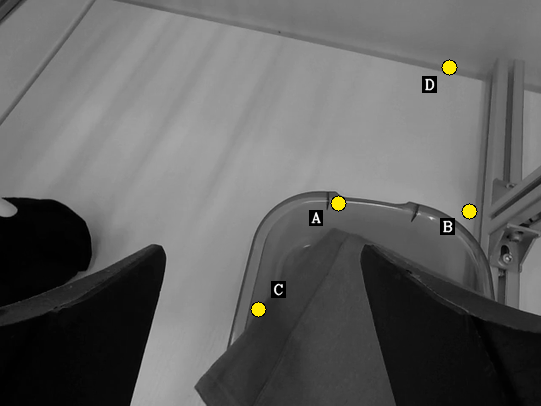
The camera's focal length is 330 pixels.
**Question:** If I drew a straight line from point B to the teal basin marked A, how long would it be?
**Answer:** 0.211 m.

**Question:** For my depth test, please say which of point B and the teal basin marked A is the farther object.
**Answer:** Point B.

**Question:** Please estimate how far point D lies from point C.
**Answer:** 0.530 m.

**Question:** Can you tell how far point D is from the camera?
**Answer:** 0.581 m.

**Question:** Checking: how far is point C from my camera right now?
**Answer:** 0.354 m.

